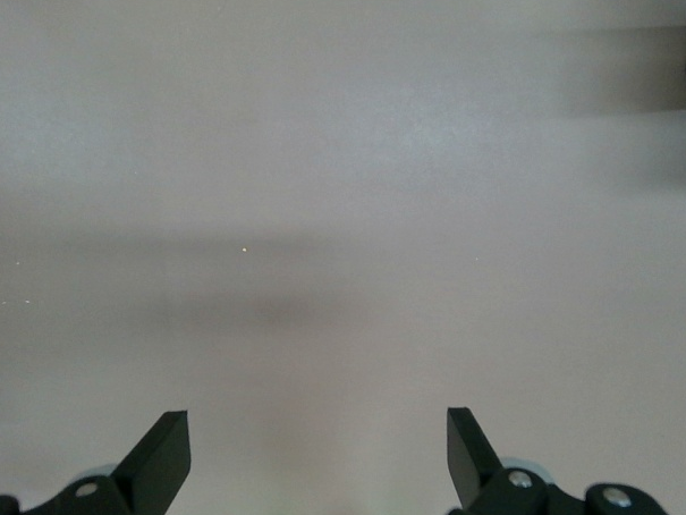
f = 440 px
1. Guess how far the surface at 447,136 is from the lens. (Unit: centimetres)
Roughly 56.0 centimetres from the viewpoint.
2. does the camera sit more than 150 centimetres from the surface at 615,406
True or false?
false
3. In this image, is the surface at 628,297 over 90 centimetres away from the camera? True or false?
false
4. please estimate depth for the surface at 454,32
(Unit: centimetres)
It's about 53.5 centimetres away.
